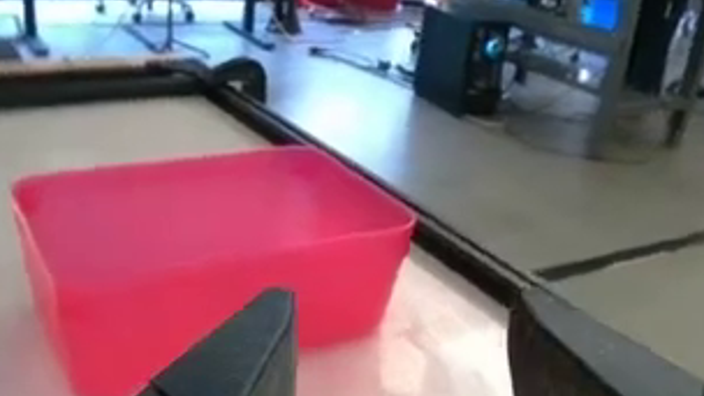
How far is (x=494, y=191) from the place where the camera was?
104.68 inches

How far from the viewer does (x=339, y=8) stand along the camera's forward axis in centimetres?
401.8

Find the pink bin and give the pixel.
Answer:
(221, 255)

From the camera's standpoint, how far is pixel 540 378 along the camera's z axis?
9.3 cm

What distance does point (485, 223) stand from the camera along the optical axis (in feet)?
7.83

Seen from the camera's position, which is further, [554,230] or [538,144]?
[538,144]

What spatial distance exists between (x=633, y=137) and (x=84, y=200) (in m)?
3.39

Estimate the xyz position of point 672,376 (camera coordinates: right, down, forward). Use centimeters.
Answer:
(3.3, 1.9, 7.8)

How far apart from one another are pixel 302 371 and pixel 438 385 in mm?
68

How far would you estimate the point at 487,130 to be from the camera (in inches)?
129.68

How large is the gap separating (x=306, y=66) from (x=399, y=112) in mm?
682

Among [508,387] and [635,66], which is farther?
[635,66]

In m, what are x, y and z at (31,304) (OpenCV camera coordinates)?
(-0.171, 0.057, 0.401)

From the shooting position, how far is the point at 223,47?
3.49 metres

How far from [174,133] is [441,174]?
2129mm

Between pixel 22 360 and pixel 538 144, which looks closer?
pixel 22 360

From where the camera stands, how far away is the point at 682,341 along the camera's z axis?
6.305 feet

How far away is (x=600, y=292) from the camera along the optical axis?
2.11m
